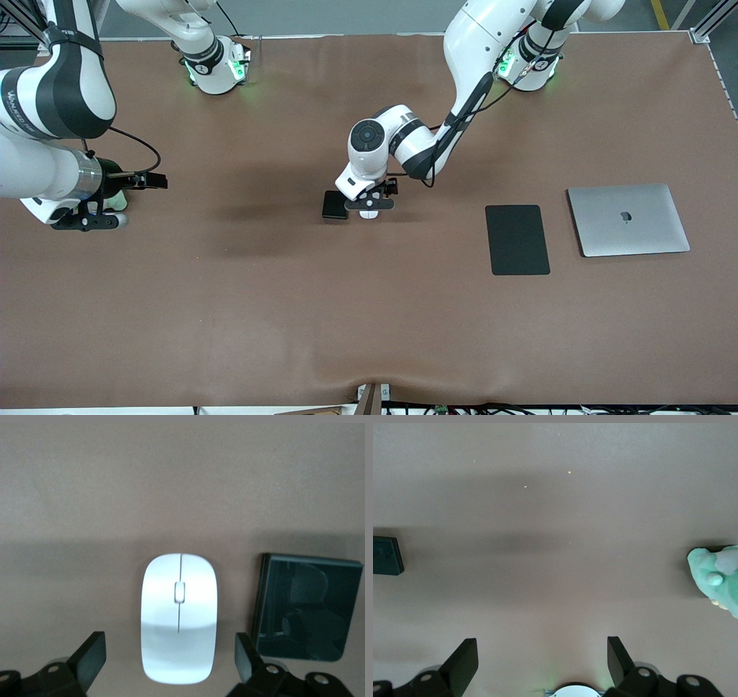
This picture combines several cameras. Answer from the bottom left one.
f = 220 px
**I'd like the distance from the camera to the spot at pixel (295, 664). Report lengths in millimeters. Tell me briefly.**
The camera is separated from the spot at pixel (295, 664) by 192 mm.

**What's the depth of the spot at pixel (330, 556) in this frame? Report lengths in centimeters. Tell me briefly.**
Seen from the camera, the spot at pixel (330, 556) lies at a depth of 18 cm.

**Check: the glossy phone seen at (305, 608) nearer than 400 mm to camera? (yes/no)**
yes

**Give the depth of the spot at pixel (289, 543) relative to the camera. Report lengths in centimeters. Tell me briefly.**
In this image, the depth of the spot at pixel (289, 543) is roughly 17 cm.

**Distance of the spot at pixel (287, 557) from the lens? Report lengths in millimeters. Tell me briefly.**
In this image, the depth of the spot at pixel (287, 557) is roughly 163 mm.

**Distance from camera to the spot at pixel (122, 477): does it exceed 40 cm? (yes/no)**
no

